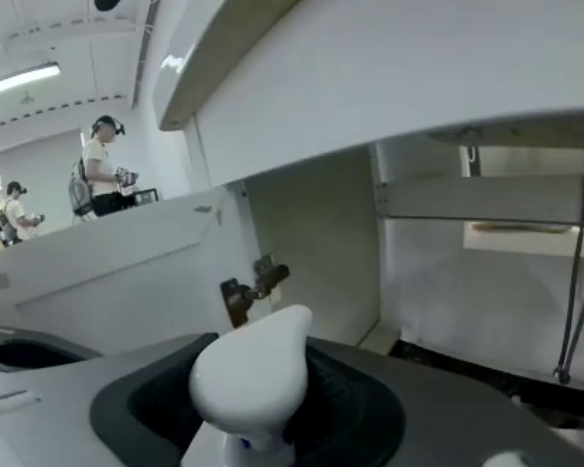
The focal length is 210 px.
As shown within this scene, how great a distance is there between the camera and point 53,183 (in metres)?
1.973

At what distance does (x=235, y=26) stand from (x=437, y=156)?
481 mm

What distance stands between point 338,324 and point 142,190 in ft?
11.221

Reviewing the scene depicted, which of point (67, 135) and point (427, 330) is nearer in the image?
point (427, 330)

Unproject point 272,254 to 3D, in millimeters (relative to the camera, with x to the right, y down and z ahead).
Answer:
(-27, 29, 297)

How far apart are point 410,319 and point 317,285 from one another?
0.403 meters

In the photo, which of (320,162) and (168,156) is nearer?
(320,162)

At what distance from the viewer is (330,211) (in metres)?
0.387

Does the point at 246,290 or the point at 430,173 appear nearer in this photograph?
the point at 246,290

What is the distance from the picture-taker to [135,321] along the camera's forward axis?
0.163m

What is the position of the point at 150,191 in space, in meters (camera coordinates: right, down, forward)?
(-2.092, -0.626, 2.708)

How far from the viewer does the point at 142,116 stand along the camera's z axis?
2503mm

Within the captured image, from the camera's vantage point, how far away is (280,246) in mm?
309

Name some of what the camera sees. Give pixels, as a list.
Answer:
- open cabinet (504, 286)
- white spray bottle (253, 381)

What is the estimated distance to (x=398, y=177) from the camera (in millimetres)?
499

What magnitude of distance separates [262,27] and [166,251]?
0.195 meters

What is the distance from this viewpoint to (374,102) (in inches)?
3.32

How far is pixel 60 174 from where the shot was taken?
204.2 cm
